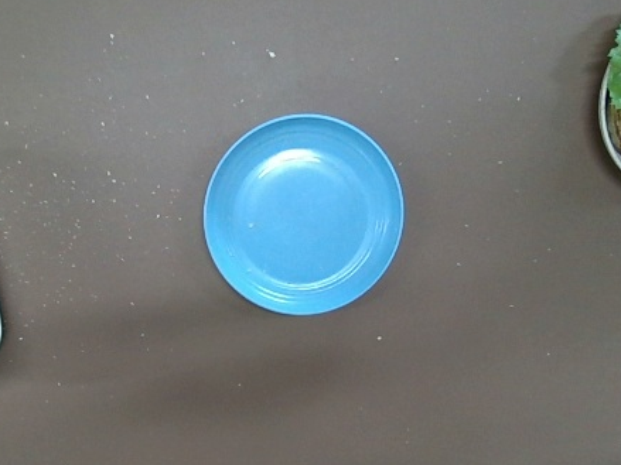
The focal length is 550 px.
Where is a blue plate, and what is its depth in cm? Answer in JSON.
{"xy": [303, 204], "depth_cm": 55.3}
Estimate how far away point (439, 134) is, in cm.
55.0
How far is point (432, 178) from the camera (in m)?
0.559
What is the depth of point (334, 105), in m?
0.542
